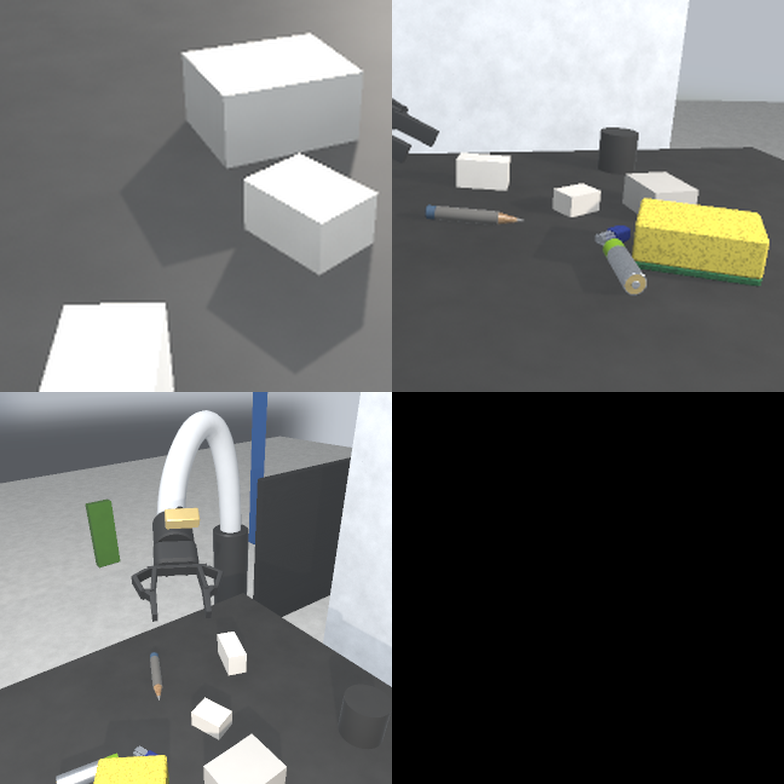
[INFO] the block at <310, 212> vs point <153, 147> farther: Point <153, 147>.
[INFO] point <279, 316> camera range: 25.1 cm.
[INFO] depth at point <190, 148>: 35.1 cm.
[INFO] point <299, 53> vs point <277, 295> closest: Point <277, 295>.
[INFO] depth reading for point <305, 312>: 25.2 cm.
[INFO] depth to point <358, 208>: 26.7 cm.
